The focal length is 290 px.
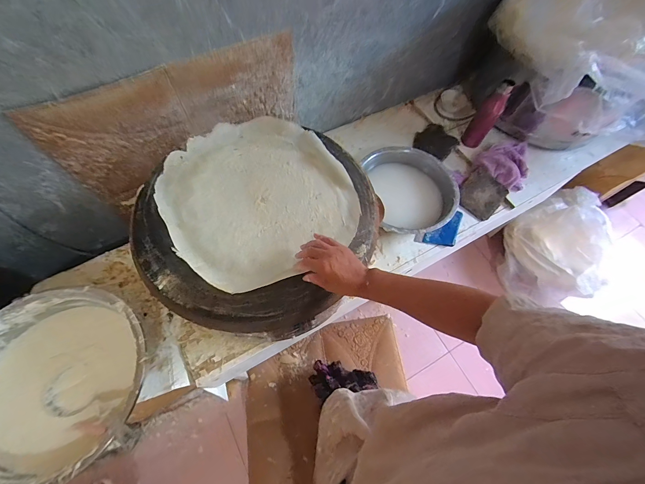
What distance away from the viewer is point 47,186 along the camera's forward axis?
0.826 meters

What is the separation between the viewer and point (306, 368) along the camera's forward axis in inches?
51.29

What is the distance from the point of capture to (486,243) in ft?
4.963

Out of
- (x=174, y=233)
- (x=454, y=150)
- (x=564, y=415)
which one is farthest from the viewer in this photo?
(x=454, y=150)

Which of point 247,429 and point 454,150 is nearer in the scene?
point 454,150

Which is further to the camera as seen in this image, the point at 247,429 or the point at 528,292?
the point at 528,292

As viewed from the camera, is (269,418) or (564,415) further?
(269,418)

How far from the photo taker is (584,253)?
123.6cm

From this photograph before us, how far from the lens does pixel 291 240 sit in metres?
0.638

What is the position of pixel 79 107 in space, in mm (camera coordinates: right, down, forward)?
(-553, -307, 668)

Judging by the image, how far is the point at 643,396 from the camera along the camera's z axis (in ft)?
0.557

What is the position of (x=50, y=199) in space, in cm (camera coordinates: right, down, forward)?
(-79.5, -12.4, 86.0)

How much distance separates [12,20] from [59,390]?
0.761 metres

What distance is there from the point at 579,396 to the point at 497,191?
0.982 meters

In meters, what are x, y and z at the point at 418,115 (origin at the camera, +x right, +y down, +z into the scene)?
(0.397, -0.526, 1.218)

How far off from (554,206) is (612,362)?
1562 millimetres

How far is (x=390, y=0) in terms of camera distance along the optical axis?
2.849 feet

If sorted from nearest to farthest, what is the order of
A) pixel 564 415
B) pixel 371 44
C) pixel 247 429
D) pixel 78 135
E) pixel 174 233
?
pixel 564 415 < pixel 174 233 < pixel 78 135 < pixel 371 44 < pixel 247 429

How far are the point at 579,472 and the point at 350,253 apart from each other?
0.414 metres

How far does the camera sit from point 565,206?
4.589 feet

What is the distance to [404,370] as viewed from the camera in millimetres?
1306

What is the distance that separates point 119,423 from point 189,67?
0.822 m

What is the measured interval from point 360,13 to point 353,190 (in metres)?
0.567
